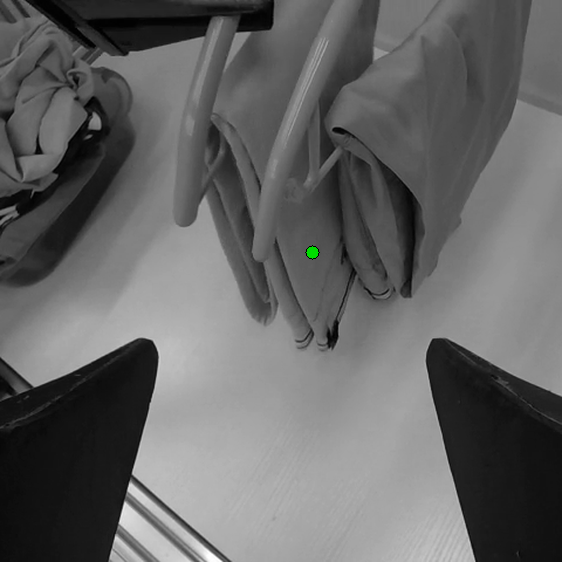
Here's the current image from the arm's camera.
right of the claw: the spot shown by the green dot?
yes

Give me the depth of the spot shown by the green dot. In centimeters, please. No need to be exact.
35 centimeters

